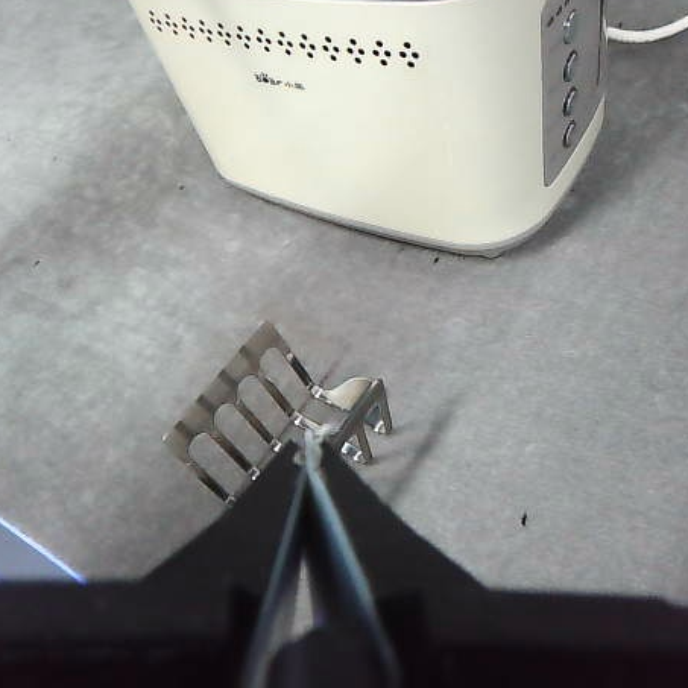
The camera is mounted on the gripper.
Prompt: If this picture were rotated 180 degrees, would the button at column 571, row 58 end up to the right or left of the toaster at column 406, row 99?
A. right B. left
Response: B

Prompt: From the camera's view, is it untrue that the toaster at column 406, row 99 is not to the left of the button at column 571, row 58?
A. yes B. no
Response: A

